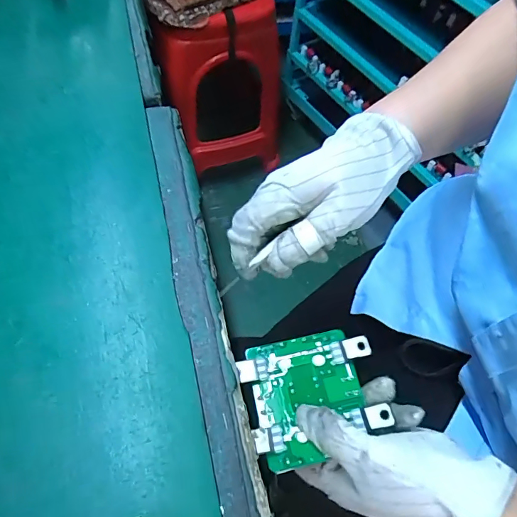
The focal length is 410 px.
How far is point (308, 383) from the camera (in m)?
0.273
